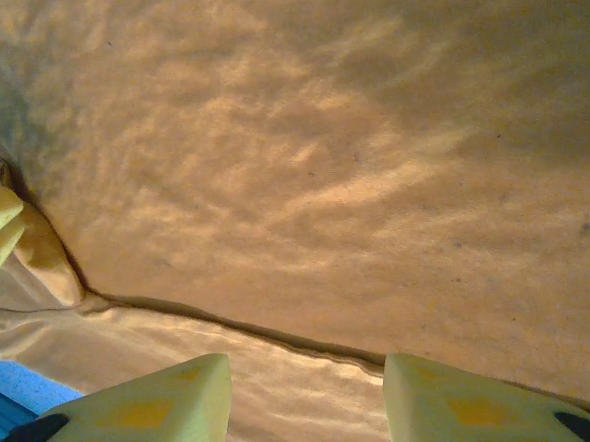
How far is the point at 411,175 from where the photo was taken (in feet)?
0.475

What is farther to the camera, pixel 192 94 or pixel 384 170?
pixel 192 94

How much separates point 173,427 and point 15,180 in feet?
1.024

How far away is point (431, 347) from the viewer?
163 millimetres

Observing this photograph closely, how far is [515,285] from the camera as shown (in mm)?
138

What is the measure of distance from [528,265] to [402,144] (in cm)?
6.1

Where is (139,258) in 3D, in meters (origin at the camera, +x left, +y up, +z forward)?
(0.098, -0.024, 0.248)

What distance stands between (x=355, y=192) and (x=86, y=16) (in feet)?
0.555

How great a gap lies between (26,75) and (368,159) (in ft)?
0.752

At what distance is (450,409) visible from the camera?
0.066 meters

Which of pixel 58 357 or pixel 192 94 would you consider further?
pixel 58 357

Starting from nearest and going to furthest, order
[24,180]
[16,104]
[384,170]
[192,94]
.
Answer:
1. [384,170]
2. [192,94]
3. [16,104]
4. [24,180]

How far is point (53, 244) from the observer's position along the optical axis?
28.5 cm

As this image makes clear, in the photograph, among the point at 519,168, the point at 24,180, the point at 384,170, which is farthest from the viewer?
the point at 24,180

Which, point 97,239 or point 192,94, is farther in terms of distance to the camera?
point 97,239

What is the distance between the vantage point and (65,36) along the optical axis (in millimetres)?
217

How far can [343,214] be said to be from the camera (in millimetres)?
165

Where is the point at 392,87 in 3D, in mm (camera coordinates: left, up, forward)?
(-35, 47, 139)

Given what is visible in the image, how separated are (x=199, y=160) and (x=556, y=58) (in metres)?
0.150

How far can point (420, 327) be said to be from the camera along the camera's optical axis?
0.163 metres

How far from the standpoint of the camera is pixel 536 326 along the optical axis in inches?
5.46

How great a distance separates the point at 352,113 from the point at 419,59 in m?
0.030

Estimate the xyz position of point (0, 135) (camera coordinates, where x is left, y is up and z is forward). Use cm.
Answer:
(21.5, 6.2, 28.7)
